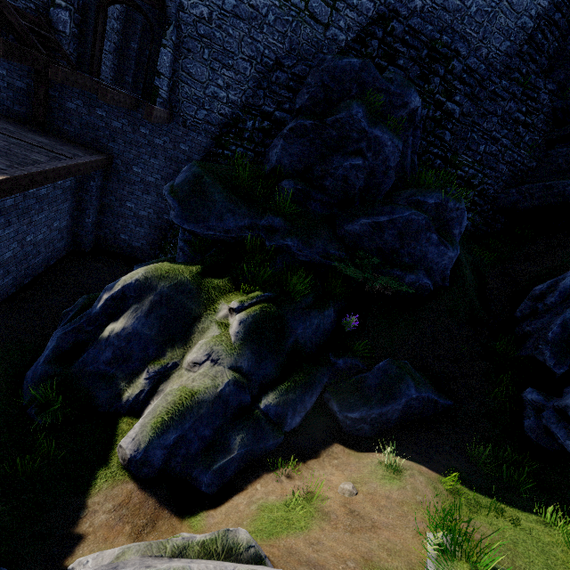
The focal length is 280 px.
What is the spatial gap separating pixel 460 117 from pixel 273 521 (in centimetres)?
1549

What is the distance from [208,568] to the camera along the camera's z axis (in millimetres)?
2328

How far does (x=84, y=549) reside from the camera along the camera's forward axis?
411cm

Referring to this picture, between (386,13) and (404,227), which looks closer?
(404,227)

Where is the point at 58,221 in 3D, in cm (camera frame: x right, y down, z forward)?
(-790, -222, 994)

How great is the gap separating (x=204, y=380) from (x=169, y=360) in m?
1.04

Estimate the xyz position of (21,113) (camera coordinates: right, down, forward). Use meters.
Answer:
(-9.34, -6.08, 10.11)

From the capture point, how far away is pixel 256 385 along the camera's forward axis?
6.38m

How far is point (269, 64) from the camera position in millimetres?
10750

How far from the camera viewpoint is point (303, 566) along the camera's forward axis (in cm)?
351

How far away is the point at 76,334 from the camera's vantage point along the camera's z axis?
20.6ft

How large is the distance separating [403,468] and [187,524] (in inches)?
170

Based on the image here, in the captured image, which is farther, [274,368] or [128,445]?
[274,368]

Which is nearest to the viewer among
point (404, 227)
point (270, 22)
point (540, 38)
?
point (404, 227)

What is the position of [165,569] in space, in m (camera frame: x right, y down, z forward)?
(-0.88, 2.09, 2.10)

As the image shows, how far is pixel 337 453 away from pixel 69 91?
47.2ft

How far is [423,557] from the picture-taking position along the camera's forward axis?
3.84 m

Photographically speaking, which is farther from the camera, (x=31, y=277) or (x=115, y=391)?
(x=31, y=277)

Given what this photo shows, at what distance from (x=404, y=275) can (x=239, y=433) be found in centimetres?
668

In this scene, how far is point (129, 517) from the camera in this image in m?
4.73

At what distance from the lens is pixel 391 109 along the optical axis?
977cm

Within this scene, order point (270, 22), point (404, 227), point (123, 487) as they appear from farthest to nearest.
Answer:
1. point (270, 22)
2. point (404, 227)
3. point (123, 487)

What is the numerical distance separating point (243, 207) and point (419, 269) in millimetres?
5940
